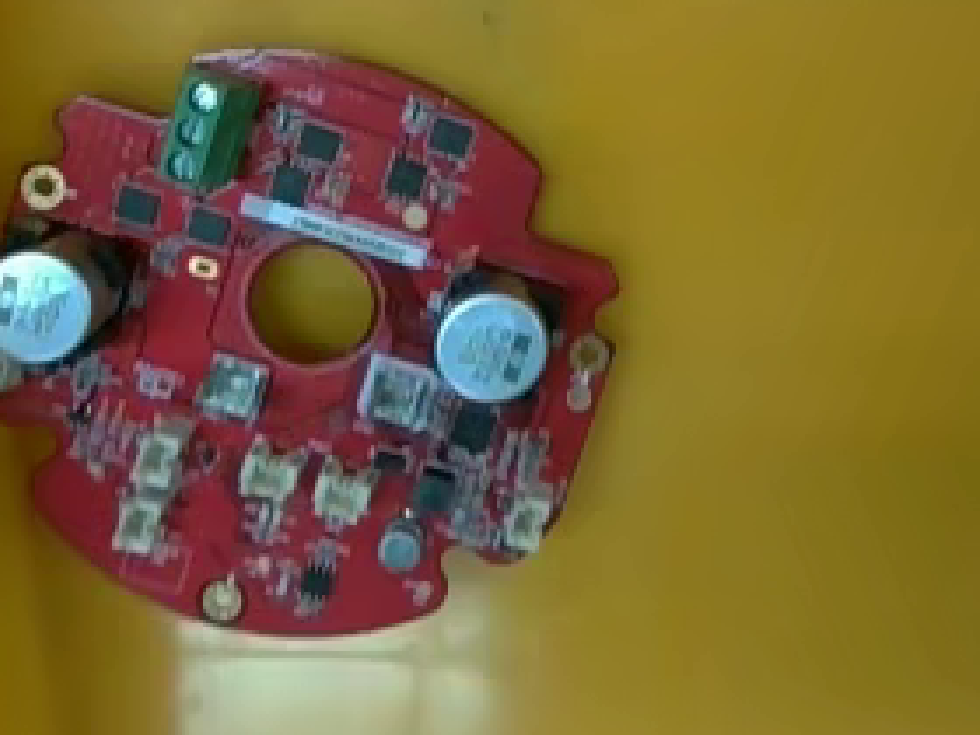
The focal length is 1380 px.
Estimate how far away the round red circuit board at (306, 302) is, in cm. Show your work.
Physical span: about 9.0 cm
Edges: (227, 621), (365, 68)
Span in pixels = sqrt((365 - 227)^2 + (621 - 68)^2) = 570 px
Distance from the camera = focal length * physical span / span in pixels = 1380 * 9.0 / 570 = 21.8 cm
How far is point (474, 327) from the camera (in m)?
0.194
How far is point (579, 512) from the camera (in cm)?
22.8
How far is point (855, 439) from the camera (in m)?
0.225
